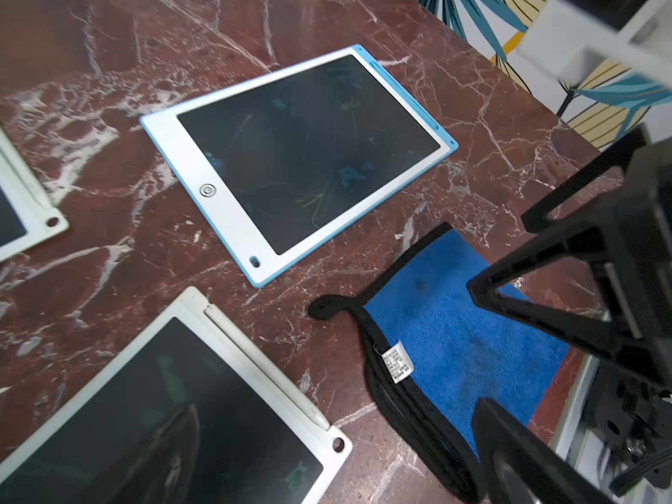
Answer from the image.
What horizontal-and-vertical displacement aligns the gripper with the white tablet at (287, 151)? left by 1.9 inches; up by 1.7 inches
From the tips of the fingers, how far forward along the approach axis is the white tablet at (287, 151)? approx. 9.1 inches
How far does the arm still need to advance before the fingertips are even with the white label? approx. 3.6 inches
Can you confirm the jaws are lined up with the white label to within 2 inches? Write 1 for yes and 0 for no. 0
